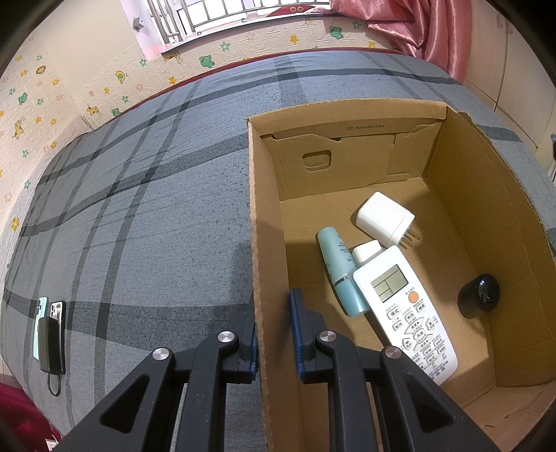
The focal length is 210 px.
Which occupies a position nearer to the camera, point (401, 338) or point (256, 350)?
point (256, 350)

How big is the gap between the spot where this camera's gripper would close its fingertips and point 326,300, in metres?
0.08

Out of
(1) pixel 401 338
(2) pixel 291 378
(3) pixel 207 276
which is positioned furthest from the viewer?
(3) pixel 207 276

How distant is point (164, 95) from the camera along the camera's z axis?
61.1 centimetres

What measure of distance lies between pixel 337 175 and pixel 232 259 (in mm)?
149

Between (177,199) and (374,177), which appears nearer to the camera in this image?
(374,177)

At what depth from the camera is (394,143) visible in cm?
18.6

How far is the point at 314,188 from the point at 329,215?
3.7 cm

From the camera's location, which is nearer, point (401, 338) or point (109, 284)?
point (401, 338)

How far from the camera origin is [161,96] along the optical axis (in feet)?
2.01

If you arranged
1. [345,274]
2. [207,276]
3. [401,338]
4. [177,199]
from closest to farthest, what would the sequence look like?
[401,338] → [345,274] → [207,276] → [177,199]

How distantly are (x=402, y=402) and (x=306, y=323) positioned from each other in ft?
0.18

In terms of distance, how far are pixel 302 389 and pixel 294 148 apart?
22.3 centimetres

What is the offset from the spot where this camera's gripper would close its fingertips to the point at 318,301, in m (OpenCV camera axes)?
(0.041, 0.021, 0.056)

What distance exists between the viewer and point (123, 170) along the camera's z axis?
0.41 meters

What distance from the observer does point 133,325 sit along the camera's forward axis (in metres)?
0.21

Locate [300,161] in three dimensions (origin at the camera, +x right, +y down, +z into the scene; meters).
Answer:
(0.027, -0.081, 0.207)

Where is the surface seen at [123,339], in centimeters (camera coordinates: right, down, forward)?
(-19.0, 12.5, 19.9)

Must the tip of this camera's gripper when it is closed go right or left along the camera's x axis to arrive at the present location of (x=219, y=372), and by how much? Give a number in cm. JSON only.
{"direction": "left", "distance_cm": 1.8}

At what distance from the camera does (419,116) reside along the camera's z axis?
0.15m

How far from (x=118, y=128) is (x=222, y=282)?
83.6 cm

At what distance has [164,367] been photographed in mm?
57

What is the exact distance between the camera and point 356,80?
0.41 m

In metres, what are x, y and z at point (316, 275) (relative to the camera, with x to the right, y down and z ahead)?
(0.040, 0.033, 0.200)

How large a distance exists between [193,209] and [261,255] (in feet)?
0.70

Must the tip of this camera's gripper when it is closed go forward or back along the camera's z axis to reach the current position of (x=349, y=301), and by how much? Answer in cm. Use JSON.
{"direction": "forward", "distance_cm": 3.0}

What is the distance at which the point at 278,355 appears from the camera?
9.0cm
